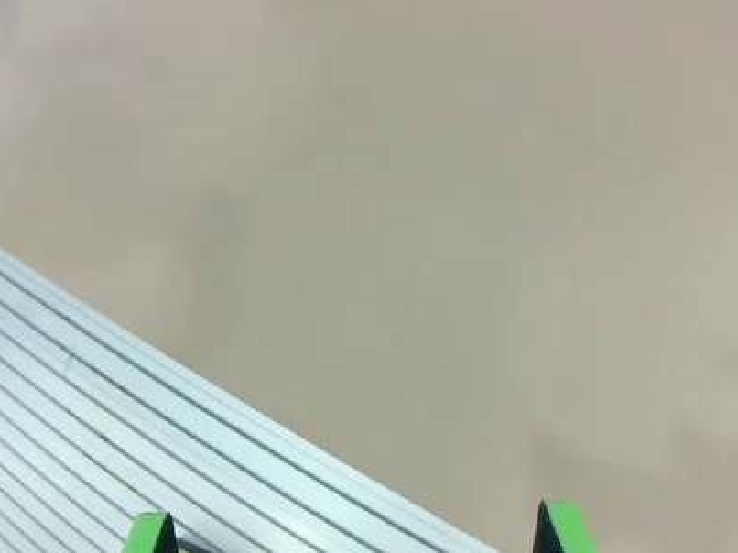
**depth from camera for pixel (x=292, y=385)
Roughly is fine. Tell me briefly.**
The scene depth at pixel (x=292, y=385) is 17 inches.

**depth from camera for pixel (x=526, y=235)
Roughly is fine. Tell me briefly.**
The scene depth at pixel (x=526, y=235) is 15 inches.

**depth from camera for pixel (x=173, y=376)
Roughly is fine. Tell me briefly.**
The scene depth at pixel (x=173, y=376) is 24 inches.

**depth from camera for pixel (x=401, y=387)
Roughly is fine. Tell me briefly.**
The scene depth at pixel (x=401, y=387) is 16 inches.

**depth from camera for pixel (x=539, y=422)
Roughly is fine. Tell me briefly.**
The scene depth at pixel (x=539, y=422) is 15 inches.

